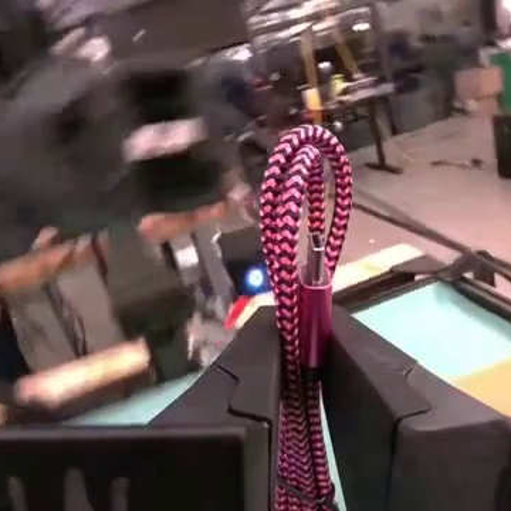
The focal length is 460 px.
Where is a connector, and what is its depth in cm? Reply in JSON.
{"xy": [315, 295], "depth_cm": 9.1}
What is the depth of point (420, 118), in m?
4.62
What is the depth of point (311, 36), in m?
4.21
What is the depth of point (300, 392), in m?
0.09
